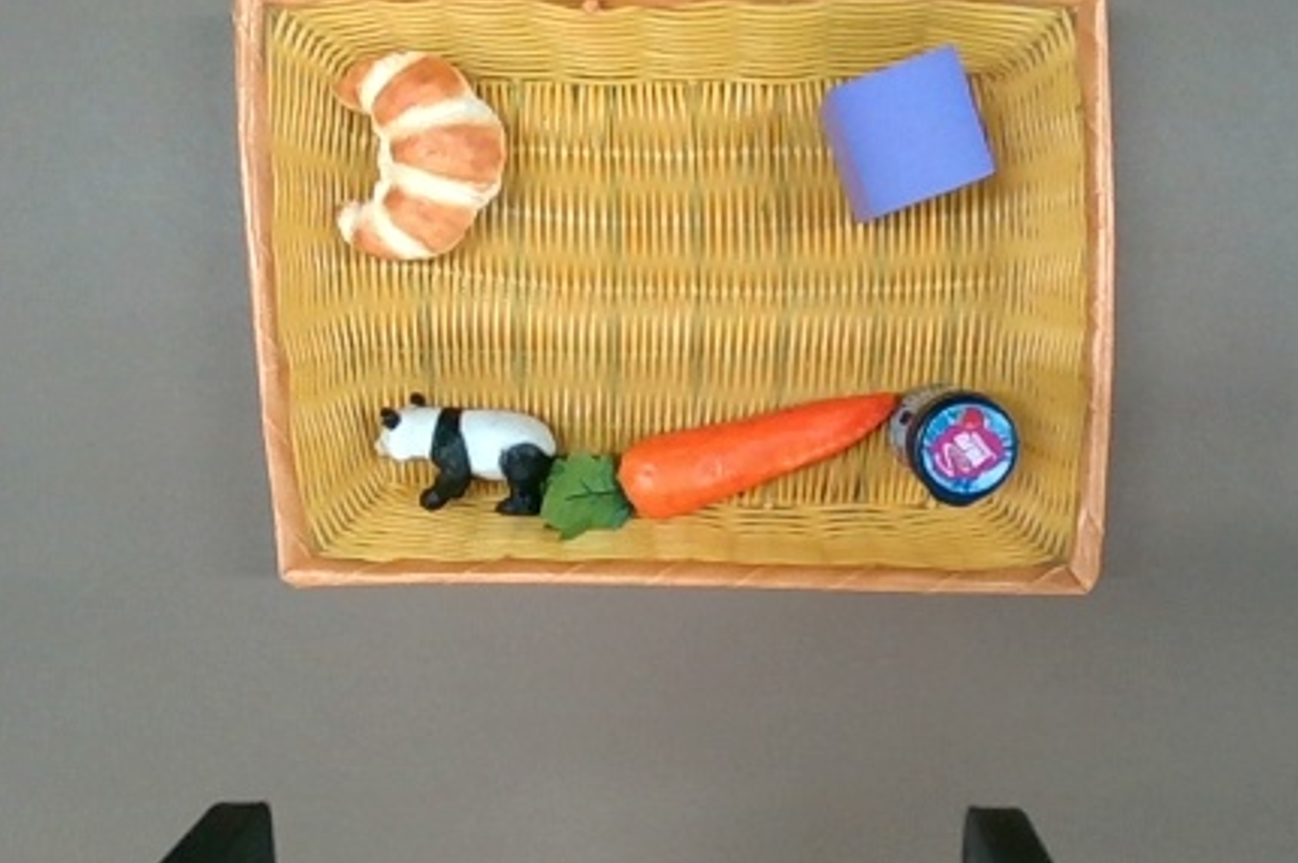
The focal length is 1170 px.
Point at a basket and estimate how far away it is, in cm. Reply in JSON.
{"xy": [665, 273], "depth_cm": 60.0}
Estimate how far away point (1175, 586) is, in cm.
62.1
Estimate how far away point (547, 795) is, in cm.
64.2
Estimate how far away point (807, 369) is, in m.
0.60
